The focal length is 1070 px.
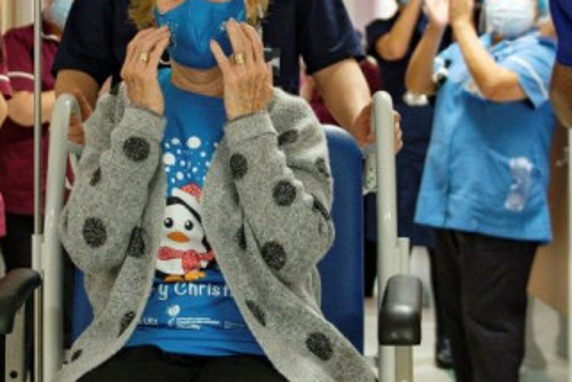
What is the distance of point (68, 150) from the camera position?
1.72 meters

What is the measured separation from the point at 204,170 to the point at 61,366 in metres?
0.39

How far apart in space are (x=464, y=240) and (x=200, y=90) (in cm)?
190

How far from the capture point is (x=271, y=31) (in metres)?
1.99

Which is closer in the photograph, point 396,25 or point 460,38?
point 460,38

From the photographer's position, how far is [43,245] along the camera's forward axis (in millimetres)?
1713

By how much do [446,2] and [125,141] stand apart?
7.29 feet

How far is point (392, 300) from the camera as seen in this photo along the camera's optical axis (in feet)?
4.81

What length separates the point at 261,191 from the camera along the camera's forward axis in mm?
1498

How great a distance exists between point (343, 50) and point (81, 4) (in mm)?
500

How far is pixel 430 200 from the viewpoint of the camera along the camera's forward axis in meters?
3.51

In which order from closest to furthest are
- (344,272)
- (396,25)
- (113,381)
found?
(113,381)
(344,272)
(396,25)

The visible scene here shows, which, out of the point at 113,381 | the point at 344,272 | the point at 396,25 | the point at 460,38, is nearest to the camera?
the point at 113,381

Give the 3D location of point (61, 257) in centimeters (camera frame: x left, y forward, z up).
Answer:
(36, 170, -11)

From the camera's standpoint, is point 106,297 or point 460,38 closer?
point 106,297

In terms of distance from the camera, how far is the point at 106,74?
203cm

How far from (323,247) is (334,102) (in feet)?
1.72

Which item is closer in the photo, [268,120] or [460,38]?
[268,120]

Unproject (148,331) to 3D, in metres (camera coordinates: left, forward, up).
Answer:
(0.20, 1.55, -0.20)

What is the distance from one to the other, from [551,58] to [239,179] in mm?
2013

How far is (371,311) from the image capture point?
18.4 feet

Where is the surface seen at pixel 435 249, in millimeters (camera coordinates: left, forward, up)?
(-533, 3900, -206)

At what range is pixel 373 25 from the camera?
15.5 ft
